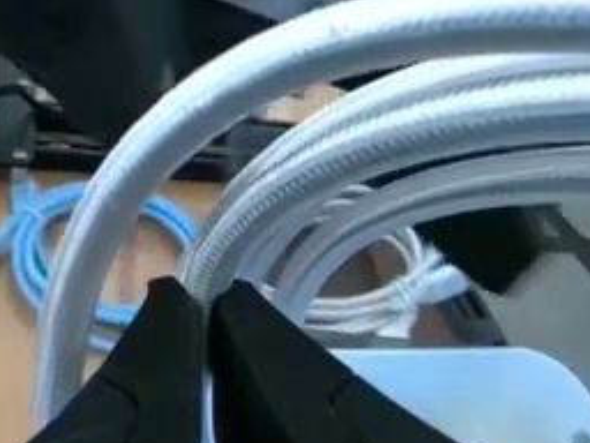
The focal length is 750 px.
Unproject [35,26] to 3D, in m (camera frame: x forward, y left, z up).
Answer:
(0.149, 0.054, 0.041)

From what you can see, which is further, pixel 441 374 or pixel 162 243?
pixel 162 243

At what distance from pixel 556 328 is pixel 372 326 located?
1.62 m

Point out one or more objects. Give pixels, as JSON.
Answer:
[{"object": "white coil", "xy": [120, 199]}]

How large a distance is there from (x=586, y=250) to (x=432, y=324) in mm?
1890

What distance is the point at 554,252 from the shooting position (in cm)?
224.0

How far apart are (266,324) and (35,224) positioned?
0.44 m

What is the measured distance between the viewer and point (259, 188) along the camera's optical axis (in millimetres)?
100

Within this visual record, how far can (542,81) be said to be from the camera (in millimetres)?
91

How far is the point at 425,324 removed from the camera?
1.762ft

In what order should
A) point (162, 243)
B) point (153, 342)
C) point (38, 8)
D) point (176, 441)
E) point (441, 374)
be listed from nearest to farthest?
1. point (176, 441)
2. point (153, 342)
3. point (38, 8)
4. point (441, 374)
5. point (162, 243)

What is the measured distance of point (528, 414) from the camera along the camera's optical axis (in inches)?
17.64

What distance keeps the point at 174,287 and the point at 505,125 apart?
0.05m

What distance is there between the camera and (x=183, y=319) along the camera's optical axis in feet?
0.29

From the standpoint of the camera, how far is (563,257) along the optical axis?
2241 mm

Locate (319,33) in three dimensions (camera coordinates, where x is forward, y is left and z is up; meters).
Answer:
(0.084, -0.002, 0.021)

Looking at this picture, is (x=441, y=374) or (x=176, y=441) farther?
(x=441, y=374)

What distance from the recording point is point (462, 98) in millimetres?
93
